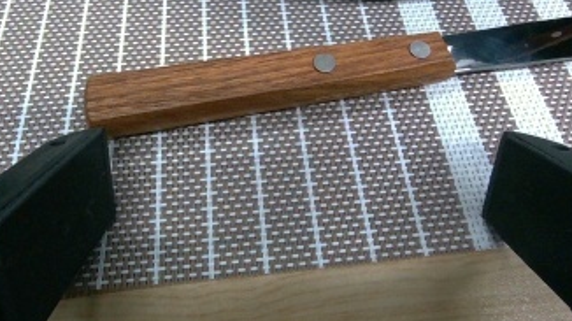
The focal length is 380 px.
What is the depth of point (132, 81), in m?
0.096
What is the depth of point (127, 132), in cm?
9.8
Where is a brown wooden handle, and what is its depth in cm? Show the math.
Location: (143, 100)
Opposite edges: (87, 108), (452, 60)
Apparent size = √((452 − 87)² + (108 − 60)²) = 368 px
Real size ≈ 9.6 cm
Distance from the camera = focal length × real size ÷ apparent size = 380 × 9.6 ÷ 368 = 9.9 cm
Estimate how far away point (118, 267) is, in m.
0.089
